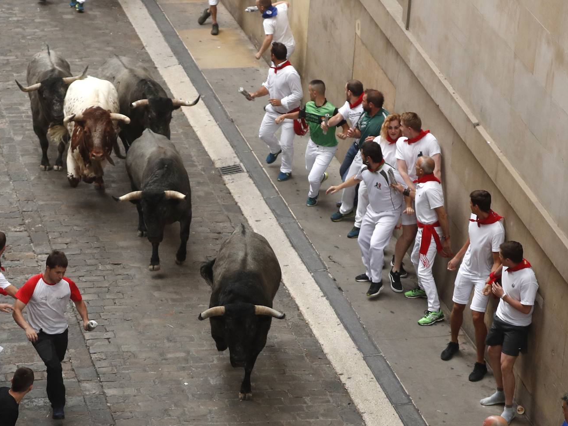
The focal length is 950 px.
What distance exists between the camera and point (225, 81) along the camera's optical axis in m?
19.1

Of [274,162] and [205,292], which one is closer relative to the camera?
[205,292]

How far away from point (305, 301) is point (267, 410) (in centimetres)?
238

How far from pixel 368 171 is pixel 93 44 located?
32.9ft

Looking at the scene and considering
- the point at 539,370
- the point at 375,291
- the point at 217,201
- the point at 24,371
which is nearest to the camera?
the point at 24,371

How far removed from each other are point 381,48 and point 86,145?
15.3 feet

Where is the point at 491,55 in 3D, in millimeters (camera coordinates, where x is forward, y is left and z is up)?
(10993, -2403, 1819)

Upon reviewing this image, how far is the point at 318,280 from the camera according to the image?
43.0 feet

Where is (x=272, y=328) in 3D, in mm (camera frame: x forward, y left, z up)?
(12109, 150, -1465)

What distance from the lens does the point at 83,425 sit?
396 inches

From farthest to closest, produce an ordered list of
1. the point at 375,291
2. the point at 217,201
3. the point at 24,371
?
1. the point at 217,201
2. the point at 375,291
3. the point at 24,371

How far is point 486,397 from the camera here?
35.9ft

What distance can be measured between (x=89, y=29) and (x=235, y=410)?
13105 millimetres

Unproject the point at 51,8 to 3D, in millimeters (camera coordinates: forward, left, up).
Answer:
(22405, 5473, 4816)

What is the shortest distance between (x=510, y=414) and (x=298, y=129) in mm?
6492

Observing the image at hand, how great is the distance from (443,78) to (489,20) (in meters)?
1.36

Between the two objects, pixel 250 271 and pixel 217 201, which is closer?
pixel 250 271

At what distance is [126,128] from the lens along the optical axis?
1549cm

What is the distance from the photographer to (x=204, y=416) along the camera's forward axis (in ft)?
34.0

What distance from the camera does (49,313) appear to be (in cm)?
973

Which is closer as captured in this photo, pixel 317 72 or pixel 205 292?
pixel 205 292

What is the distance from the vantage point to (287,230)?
46.7 feet

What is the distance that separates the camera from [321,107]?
47.4ft
